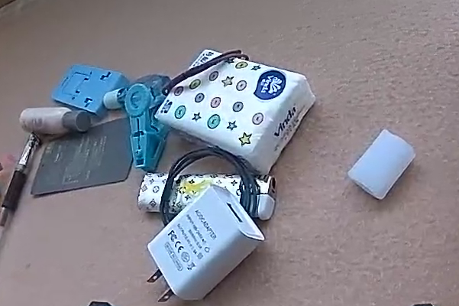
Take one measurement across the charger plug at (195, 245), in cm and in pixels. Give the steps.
Actual span ≈ 3.7 cm
Edges: (172, 220), (224, 276)
Span in the image = √((224 − 172)² + (276 − 220)²) = 76 px
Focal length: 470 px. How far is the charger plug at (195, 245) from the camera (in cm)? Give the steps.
Depth = focal length × actual span ÷ span in the image = 470 × 3.7 ÷ 76 = 22.9 cm
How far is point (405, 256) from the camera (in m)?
0.203
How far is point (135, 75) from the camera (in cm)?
33.6
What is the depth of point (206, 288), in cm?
22.4
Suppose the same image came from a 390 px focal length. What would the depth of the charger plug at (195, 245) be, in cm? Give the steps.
Depth = focal length × actual span ÷ span in the image = 390 × 3.7 ÷ 76 = 19.0 cm
